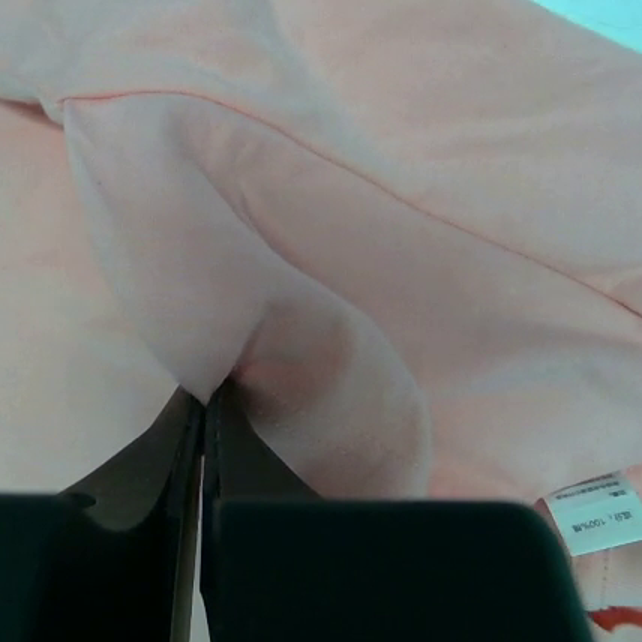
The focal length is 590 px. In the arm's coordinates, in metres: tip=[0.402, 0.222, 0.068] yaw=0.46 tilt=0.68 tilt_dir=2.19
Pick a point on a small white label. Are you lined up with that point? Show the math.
Small white label: at (600, 506)
Spot straight below the gripper: (234, 346)
Offset right in the picture: about 0.107 m
Offset up in the picture: about -0.033 m
Picture right, in the arm's axes = (cos(yaw), sin(yaw)) = (cos(0.46), sin(0.46)) = (0.896, 0.444)
Picture up, in the arm's axes = (-sin(yaw), cos(yaw)) = (-0.444, 0.896)
Move = offset right * picture right + offset up * picture up = 0.107 * (0.896, 0.444) + (-0.033) * (-0.444, 0.896) = (0.111, 0.018) m
Goal = tip + move = (0.402, 0.222) + (0.111, 0.018) = (0.513, 0.240) m
Distance to move = sqrt(0.111^2 + 0.018^2) = 0.112 m
Lined up (within 0.02 m)? 0.112 >= 0.02, so no
